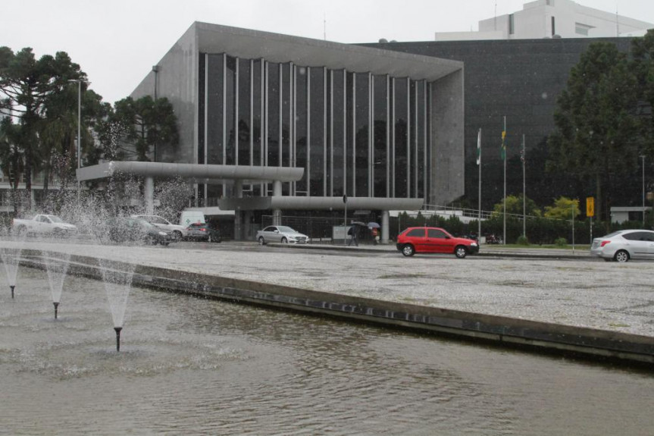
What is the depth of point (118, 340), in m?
8.211
